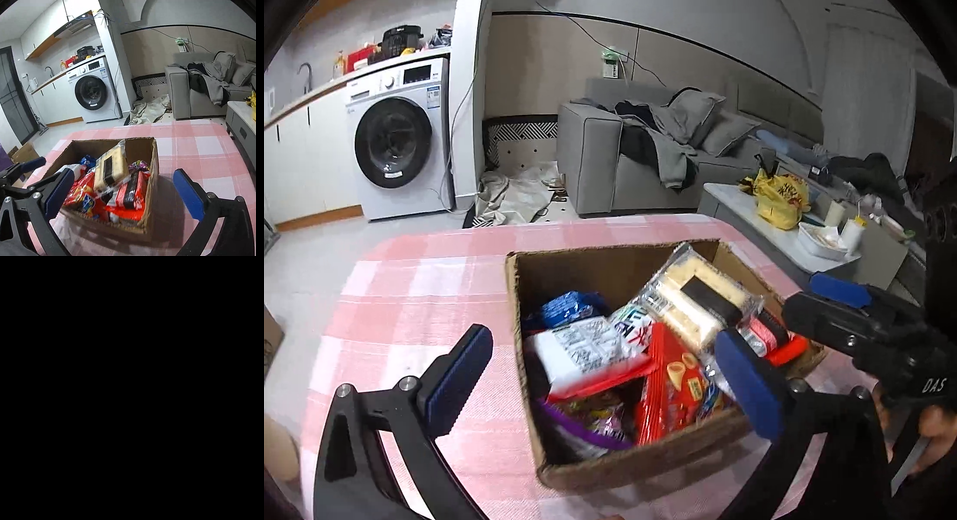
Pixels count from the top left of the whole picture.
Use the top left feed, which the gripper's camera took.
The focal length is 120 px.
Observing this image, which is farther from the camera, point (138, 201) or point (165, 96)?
point (165, 96)

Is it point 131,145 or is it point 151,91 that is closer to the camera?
point 131,145

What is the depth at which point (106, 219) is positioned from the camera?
13.8 centimetres

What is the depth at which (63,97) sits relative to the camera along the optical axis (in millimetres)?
2016

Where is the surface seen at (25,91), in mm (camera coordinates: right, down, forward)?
(-2299, -899, 1922)

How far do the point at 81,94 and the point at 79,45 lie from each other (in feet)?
3.773

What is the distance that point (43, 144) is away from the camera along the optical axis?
6.043 ft

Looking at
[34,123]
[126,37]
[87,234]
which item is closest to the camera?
[87,234]

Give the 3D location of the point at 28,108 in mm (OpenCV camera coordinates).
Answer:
(-2292, -504, 2096)

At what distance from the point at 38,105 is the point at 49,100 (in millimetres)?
496

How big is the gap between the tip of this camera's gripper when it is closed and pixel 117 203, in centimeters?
6.3

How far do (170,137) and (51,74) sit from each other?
9.734 ft

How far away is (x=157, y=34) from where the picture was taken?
1.610 m

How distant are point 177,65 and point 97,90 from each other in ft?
4.486

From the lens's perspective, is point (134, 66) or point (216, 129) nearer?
point (216, 129)

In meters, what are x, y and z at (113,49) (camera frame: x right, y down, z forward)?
(-0.194, -1.101, 1.417)

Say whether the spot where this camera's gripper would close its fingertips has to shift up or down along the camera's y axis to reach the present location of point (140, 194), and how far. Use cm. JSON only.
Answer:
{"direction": "down", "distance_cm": 4.4}

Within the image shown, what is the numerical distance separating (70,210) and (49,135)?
8.204 feet

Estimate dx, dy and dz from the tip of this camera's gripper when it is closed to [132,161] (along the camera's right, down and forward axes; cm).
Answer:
(1.4, 3.3, 15.2)

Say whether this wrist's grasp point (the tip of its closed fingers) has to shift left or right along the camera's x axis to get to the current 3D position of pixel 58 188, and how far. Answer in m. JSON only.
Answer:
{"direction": "left", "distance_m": 0.048}

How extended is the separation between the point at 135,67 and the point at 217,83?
1.466 meters

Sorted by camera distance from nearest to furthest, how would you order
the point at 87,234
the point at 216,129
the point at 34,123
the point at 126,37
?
the point at 87,234
the point at 216,129
the point at 126,37
the point at 34,123

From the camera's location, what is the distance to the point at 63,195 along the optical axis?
0.247 ft

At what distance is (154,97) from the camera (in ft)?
7.399

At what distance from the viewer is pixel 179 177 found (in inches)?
3.69

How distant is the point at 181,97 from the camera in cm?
127.6

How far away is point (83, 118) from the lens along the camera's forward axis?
206.1 cm
